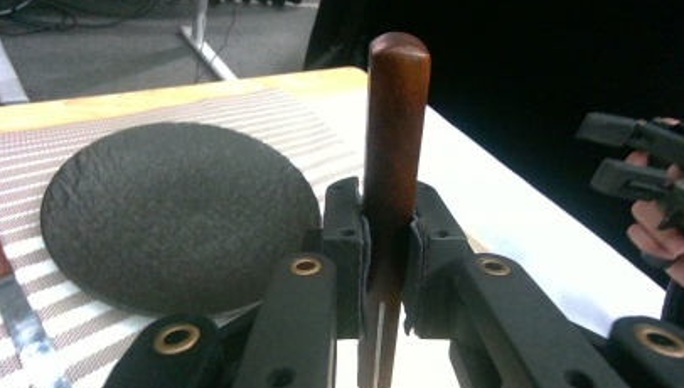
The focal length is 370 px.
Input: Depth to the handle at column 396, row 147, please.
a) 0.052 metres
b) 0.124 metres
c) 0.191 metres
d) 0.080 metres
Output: d
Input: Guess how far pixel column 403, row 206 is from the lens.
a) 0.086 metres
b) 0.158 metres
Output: a
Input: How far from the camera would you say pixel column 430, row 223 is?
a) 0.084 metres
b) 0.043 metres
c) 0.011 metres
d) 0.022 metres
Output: a
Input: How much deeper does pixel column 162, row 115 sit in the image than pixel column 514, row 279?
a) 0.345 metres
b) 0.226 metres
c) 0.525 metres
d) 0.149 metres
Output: a
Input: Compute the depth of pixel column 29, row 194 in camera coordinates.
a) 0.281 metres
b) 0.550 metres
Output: a
